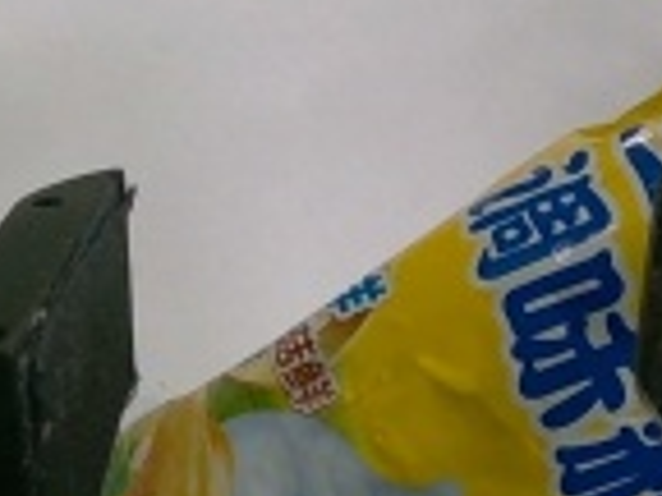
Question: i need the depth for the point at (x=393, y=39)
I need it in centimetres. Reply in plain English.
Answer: The z-distance from the camera to the point at (x=393, y=39) is 34.4 centimetres.

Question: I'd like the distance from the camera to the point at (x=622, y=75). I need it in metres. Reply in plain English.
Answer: Along the camera's viewing axis, the point at (x=622, y=75) is 0.420 metres out.

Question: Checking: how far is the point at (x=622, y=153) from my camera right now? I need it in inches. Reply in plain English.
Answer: From where the picture was taken, the point at (x=622, y=153) is about 5.8 inches away.

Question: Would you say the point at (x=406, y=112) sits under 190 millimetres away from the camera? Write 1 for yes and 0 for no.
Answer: 0

